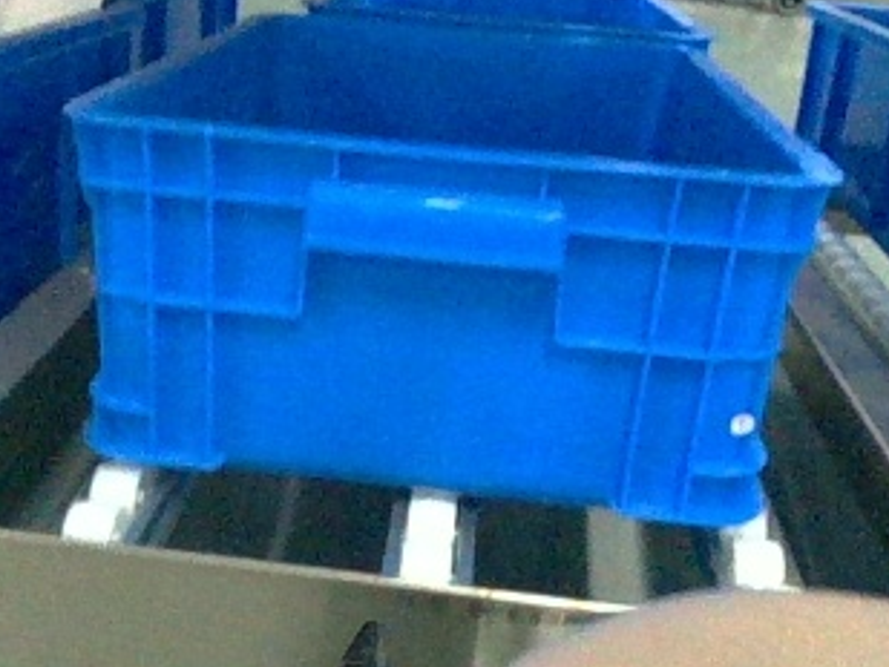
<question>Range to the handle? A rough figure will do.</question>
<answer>Approx. 466 millimetres</answer>
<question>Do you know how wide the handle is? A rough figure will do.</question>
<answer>Approx. 28 millimetres</answer>
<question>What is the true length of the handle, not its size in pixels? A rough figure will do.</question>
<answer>Approx. 103 millimetres</answer>
